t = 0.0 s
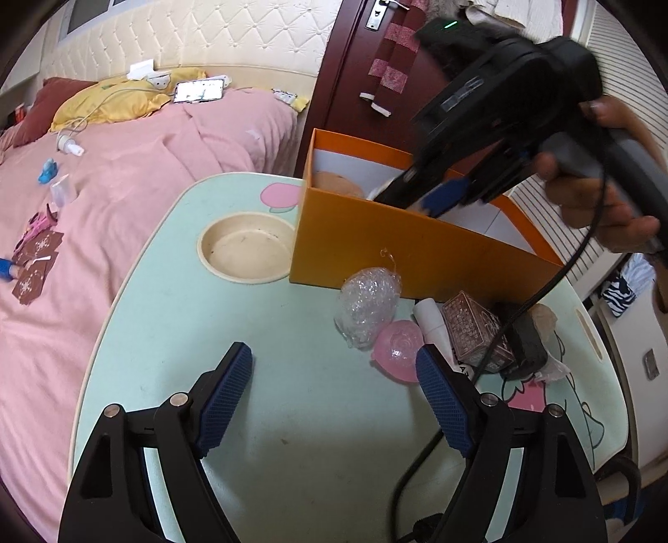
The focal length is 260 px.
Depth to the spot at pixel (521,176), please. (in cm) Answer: 14.2 cm
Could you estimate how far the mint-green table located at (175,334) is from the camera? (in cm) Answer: 11.7 cm
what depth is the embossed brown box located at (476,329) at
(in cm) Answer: 12.6 cm
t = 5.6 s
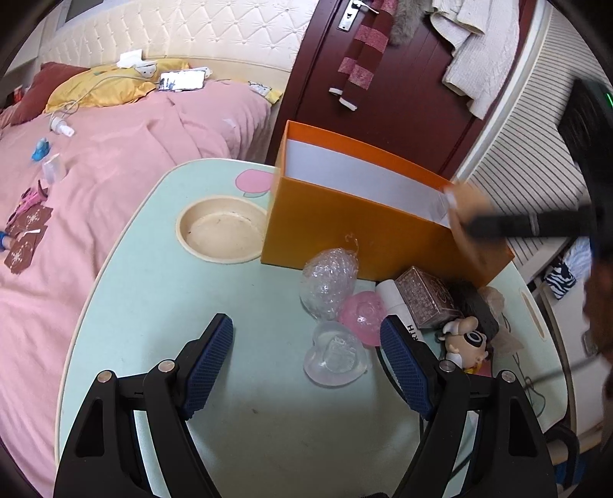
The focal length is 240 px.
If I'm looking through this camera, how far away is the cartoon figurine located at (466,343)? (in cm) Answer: 12.6 cm
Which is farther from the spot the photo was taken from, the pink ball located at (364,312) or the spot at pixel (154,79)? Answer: The spot at pixel (154,79)
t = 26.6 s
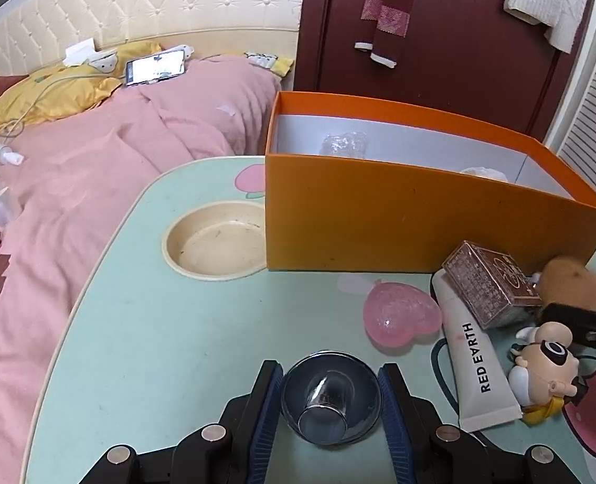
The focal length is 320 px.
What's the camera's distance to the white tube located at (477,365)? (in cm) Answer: 11.7 cm
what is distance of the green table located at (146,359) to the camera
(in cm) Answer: 12.7 cm
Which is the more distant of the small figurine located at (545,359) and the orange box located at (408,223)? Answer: The orange box
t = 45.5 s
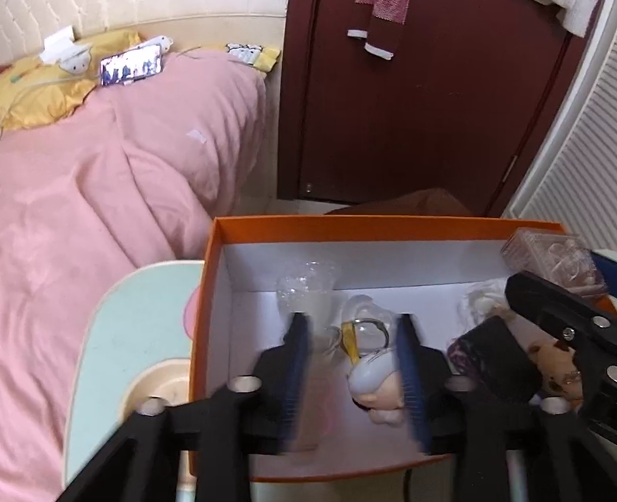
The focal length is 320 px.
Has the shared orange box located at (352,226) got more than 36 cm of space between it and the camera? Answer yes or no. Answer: No
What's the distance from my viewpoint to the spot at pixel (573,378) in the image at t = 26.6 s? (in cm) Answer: 9.0 cm
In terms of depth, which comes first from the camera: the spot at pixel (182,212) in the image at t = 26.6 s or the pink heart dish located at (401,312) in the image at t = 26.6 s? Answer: The pink heart dish located at (401,312) in the image at t = 26.6 s
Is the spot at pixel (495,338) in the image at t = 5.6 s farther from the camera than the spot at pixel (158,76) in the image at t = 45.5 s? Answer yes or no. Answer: No
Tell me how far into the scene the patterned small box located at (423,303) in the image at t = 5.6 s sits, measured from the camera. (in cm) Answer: 13.5 cm
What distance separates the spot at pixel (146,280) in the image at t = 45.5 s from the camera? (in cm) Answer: 21.6 cm
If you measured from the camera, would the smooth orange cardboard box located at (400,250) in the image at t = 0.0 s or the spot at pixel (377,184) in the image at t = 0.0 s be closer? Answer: The smooth orange cardboard box located at (400,250) in the image at t = 0.0 s
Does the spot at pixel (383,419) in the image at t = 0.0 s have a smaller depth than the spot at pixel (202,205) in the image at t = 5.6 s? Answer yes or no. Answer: Yes
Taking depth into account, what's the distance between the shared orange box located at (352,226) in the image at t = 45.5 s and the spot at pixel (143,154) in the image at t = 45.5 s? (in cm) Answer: 33.2 cm
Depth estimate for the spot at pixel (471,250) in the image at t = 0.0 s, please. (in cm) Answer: 14.5 cm
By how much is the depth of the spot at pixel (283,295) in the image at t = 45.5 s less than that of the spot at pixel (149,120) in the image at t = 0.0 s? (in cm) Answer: 25.6 cm
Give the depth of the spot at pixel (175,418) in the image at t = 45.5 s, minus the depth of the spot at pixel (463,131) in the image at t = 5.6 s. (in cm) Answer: -65.3 cm
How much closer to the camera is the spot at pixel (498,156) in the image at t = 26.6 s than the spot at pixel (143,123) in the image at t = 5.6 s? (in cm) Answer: 7.4 cm
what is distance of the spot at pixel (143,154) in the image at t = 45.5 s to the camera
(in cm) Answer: 36.9 cm
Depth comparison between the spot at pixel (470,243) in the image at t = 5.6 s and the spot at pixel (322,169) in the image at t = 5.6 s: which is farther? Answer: The spot at pixel (322,169) in the image at t = 5.6 s
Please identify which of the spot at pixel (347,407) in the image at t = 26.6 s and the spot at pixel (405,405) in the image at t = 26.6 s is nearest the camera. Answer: The spot at pixel (405,405) in the image at t = 26.6 s
